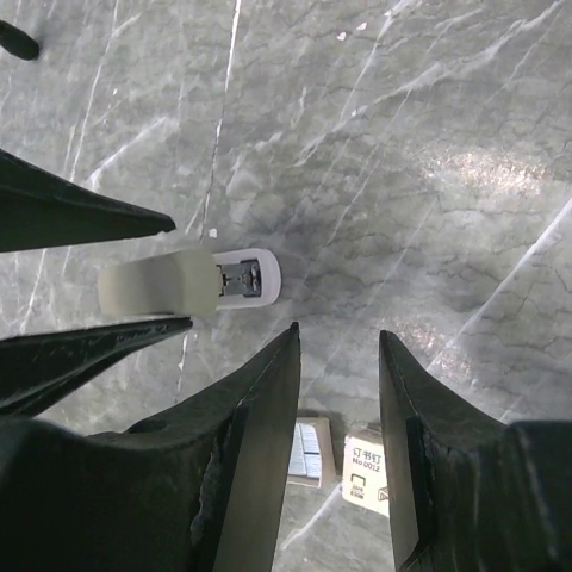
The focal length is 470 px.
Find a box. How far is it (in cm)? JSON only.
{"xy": [365, 479], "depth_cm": 19.9}
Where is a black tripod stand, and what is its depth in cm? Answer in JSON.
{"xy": [7, 36], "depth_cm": 32.6}
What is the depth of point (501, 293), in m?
0.181
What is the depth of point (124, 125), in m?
0.297
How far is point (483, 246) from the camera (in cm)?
18.3
